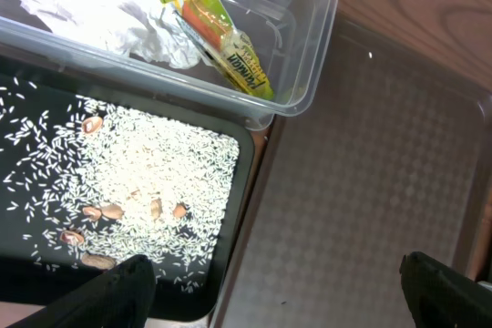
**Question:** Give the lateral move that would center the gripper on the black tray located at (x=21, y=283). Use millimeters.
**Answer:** left 222

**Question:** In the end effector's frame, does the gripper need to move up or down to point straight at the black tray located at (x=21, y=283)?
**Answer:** down

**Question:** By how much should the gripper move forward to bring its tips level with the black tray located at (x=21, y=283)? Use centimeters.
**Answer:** 11.3

